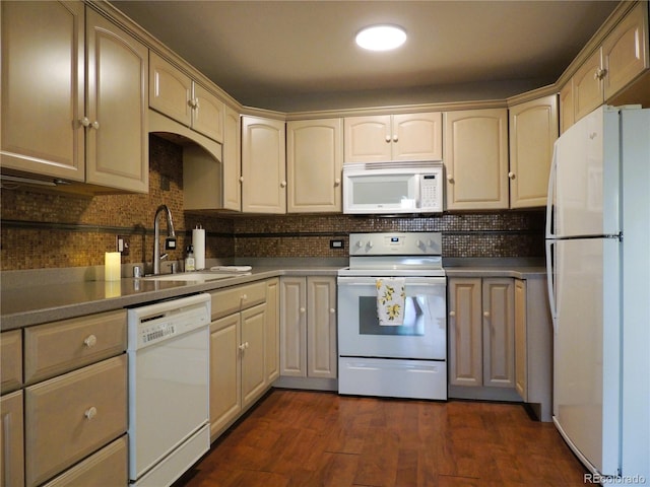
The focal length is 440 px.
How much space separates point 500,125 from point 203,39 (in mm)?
2134

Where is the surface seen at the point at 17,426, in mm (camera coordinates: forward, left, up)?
(1117, 782, -467)

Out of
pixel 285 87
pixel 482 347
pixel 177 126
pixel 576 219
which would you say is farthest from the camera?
pixel 285 87

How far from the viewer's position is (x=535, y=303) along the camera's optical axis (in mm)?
2672

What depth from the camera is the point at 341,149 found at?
345cm

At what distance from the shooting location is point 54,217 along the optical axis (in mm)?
1988

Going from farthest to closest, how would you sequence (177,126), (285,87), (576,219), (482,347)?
(285,87), (482,347), (177,126), (576,219)

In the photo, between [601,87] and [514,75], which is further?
[514,75]

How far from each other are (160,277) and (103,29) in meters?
1.29

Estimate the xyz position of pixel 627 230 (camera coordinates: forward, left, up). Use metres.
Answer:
(1.78, -1.22, 0.05)

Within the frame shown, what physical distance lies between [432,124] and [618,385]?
7.08 ft

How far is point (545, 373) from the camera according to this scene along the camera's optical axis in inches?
105

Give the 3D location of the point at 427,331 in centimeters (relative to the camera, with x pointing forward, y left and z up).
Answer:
(303, -71, -61)

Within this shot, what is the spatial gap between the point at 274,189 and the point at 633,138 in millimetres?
2360

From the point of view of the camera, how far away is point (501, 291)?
295 centimetres

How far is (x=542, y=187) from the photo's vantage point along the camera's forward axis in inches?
117

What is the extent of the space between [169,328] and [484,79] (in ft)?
9.88

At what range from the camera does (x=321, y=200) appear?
347cm

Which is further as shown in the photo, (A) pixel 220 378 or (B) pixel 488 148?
(B) pixel 488 148

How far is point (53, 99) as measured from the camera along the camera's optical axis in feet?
5.24

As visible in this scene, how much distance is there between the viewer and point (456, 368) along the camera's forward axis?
3.02 metres

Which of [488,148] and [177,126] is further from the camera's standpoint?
[488,148]

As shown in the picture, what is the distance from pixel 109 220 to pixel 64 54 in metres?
0.94
